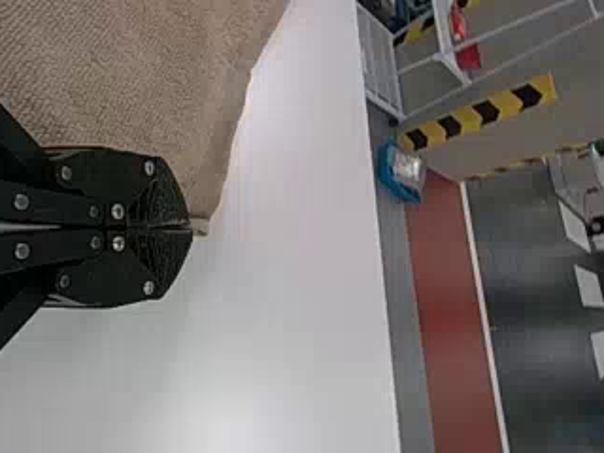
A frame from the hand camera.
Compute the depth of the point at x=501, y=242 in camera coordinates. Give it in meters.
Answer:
3.31
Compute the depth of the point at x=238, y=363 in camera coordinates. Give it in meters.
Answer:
0.24
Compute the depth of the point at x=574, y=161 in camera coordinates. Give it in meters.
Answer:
5.90
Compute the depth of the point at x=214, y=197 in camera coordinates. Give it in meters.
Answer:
0.26
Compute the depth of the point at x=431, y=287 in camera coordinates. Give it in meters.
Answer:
2.26
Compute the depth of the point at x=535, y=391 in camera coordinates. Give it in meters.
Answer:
3.12
